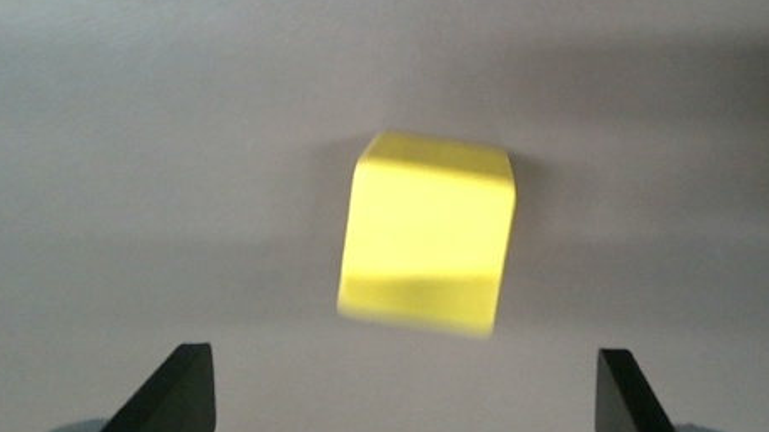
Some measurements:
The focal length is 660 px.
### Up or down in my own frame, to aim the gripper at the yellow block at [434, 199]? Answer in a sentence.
In the tool frame, the vertical direction toward the yellow block at [434, 199] is up.

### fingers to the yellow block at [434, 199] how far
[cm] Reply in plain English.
Straight-line range from the fingertips to the yellow block at [434, 199]: 4.9 cm.

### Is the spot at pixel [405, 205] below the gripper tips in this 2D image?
No.

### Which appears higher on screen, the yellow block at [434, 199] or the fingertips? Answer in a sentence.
The yellow block at [434, 199] is higher in the camera image.

